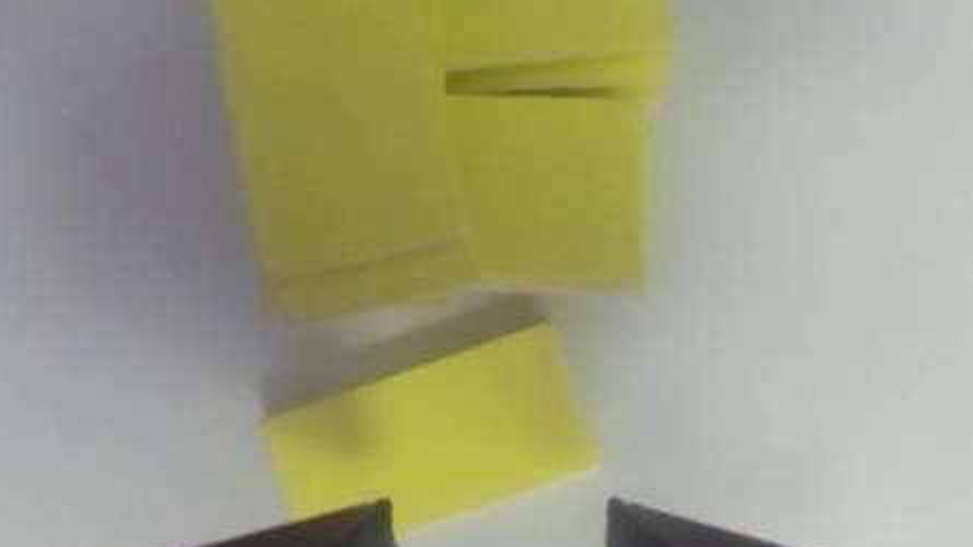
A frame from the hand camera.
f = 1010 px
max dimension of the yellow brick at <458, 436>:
4.1 cm
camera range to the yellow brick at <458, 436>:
13.1 cm
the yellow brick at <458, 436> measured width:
2.0 cm
